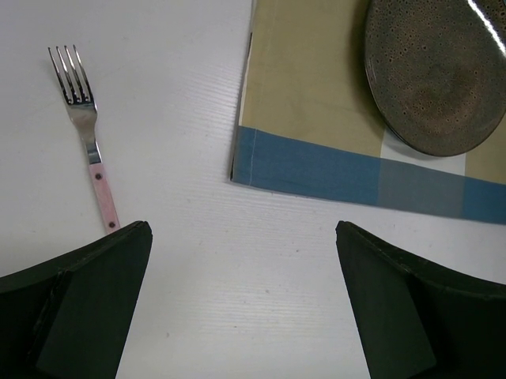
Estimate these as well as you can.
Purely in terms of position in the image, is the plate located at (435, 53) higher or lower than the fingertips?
Higher.
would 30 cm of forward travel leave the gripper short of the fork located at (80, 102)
No.
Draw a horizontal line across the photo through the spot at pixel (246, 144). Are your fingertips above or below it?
Below.
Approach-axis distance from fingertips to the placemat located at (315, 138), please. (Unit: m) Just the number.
0.184
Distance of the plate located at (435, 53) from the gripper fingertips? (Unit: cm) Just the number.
38.2
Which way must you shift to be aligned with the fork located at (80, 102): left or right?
left
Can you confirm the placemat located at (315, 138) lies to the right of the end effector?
Yes.
